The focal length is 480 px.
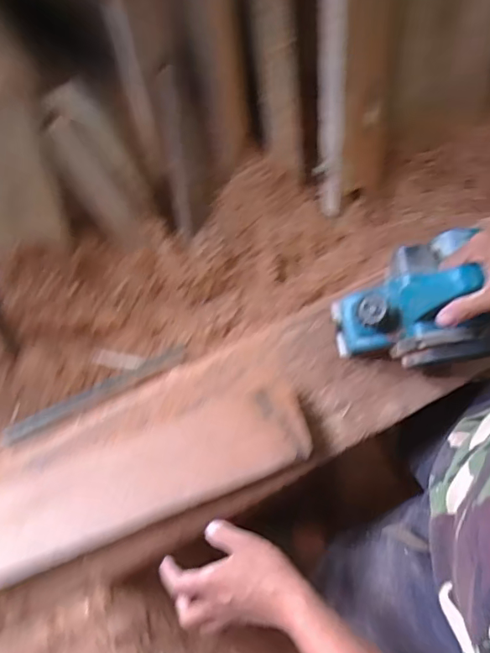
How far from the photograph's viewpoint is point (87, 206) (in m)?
1.126

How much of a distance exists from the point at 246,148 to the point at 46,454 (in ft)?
2.693

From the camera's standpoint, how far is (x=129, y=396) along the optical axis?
0.676 m

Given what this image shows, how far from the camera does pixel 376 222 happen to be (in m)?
1.206

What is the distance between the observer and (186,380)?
0.681 metres

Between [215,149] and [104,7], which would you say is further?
[215,149]

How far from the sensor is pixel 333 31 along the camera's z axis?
94.1cm

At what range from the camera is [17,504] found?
0.579 meters

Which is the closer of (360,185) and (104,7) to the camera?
(104,7)

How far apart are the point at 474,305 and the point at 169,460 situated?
0.387 metres

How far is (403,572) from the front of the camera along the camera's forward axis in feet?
1.691

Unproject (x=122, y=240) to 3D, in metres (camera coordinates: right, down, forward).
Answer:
(-0.296, -0.209, 1.172)

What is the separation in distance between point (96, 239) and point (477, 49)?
41.27 inches

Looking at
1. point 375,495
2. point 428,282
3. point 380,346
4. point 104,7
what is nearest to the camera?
point 428,282

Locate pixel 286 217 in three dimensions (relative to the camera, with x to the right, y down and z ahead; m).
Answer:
(0.104, -0.272, 1.207)

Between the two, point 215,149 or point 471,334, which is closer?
point 471,334

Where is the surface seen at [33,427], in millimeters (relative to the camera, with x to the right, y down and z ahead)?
(-517, 248, 1183)

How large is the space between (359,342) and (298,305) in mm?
613

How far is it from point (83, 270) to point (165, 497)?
762 millimetres

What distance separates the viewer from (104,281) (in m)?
1.202

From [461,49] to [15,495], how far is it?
1327 millimetres

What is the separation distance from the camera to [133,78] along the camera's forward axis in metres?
1.024

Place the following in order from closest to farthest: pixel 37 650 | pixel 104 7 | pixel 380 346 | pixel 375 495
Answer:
1. pixel 380 346
2. pixel 104 7
3. pixel 37 650
4. pixel 375 495
